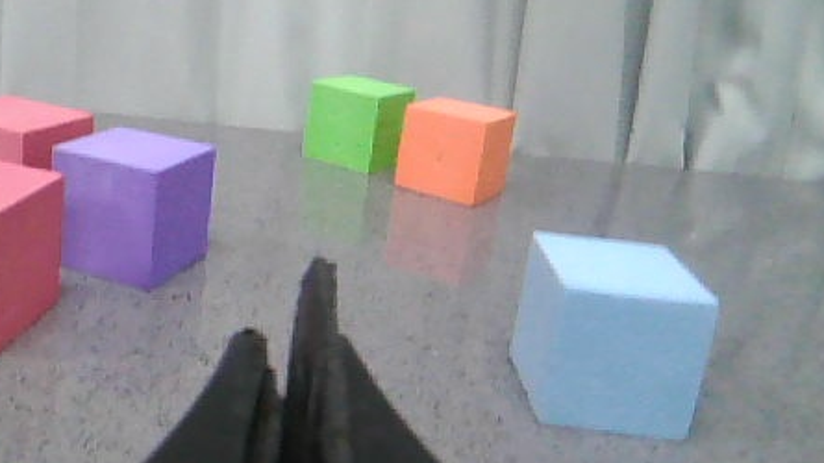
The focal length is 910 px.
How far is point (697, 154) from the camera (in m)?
0.82
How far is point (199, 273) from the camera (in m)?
0.47
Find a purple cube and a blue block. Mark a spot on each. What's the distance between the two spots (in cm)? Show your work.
Purple cube: at (139, 186), depth ≈ 42.6 cm
Blue block: at (613, 337), depth ≈ 34.7 cm
Gap in the image plane ≈ 20.3 cm
Depth gap = 42.6 − 34.7 = 7.9 cm
Distance = √(gap in the image plane² + depth gap²) = √(20.3² + 7.9²) = 21.8 cm
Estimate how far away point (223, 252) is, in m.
0.50
